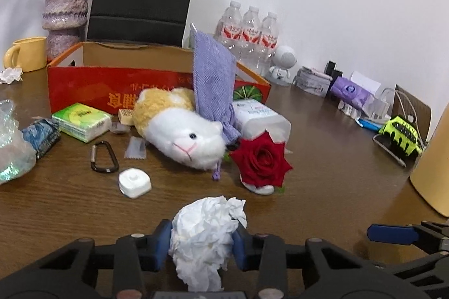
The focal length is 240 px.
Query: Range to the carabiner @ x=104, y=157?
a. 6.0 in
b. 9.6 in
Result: b
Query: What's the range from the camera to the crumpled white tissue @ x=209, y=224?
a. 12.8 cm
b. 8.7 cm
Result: a
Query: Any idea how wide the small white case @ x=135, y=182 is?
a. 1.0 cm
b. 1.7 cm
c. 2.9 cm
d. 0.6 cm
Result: c
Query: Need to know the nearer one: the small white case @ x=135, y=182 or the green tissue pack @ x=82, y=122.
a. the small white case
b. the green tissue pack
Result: a
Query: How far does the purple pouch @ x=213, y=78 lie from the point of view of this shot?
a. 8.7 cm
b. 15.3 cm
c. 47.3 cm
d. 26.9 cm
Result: d
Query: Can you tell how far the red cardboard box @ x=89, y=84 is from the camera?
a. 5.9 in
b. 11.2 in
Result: b
